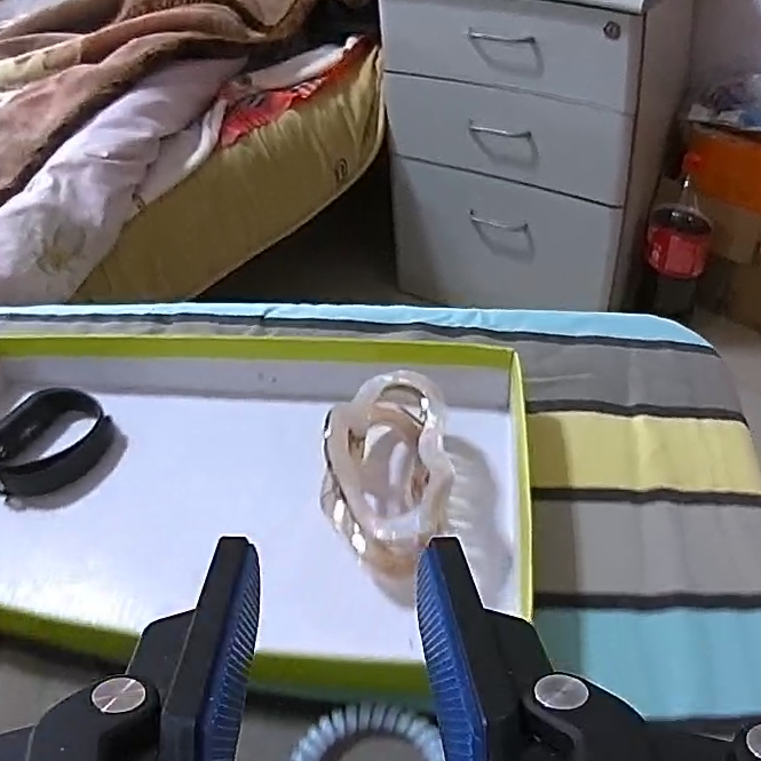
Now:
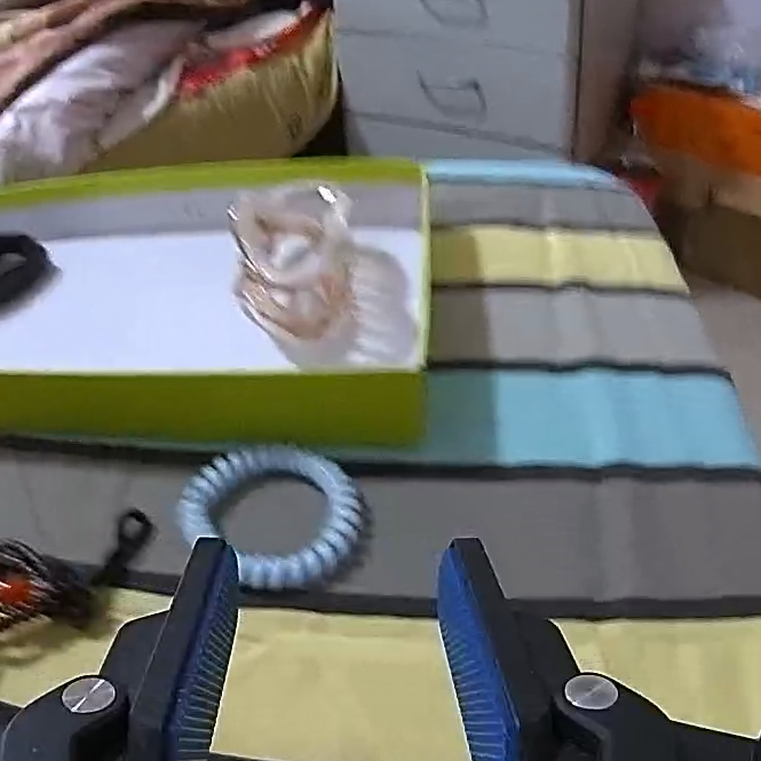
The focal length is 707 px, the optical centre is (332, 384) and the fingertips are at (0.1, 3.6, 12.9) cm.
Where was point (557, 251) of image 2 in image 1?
[645, 445]
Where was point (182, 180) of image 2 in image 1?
[256, 344]
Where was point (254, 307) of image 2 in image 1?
[346, 533]
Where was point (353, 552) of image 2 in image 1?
out of view
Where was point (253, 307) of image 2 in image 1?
[344, 532]
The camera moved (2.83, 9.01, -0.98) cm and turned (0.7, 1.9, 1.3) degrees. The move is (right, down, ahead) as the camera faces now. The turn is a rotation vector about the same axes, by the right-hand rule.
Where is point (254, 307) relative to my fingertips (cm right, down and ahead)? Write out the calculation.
In image 1: (346, 533)
Lens distortion: small
Corrected for the turn = (346, 533) rotated by (-0.7, -1.9, -1.3) degrees = (326, 542)
Parallax in y = 542 - 307 = 235 px
Pixels from centre = 542 - 384 = 158 px
Depth = (focal length * move down - pixels from centre * move ahead) / parallax = (707 * 9.01 - 158 * (-0.98)) / 235 = (6370.07 - (-154.84)) / 235 = 6524.91 / 235 = 27.8 cm
Right of the camera = (x - centre x) * depth / focal length = (254 - 332) * 27.8 / 707 = -3.1 cm
Down from the camera = (y - centre y) * depth / focal length = (307 - 384) * 27.8 / 707 = -3.0 cm
Offset = (right, down, depth) - fingertips = (-3.1, -3.0, 27.8) - (0.1, 3.6, 12.9) = (-3.2, -6.6, 14.9) cm
Would closing now pinch that exact spot? no
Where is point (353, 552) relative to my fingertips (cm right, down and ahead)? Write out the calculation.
In image 1: out of view, so can't triangulate
Estimated depth ≈ 20.3 cm
Right of the camera = (x - centre x) * depth / focal length = (353 - 332) * 20.3 / 707 = 0.6 cm
Down from the camera = (y - centre y) * depth / focal length = (552 - 384) * 20.3 / 707 = 4.8 cm
Offset = (right, down, depth) - fingertips = (0.6, 4.8, 20.3) - (0.1, 3.6, 12.9) = (0.5, 1.2, 7.4) cm
Would closing now pinch that exact spot? no
